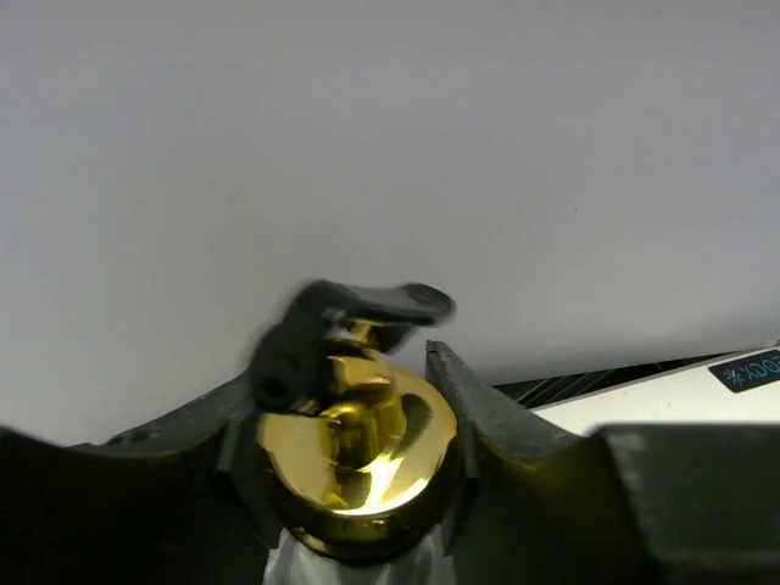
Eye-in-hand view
whats the distance to the gold pourer from the gripper fingers
[A] 3 centimeters
[B] 5 centimeters
Answer:
B
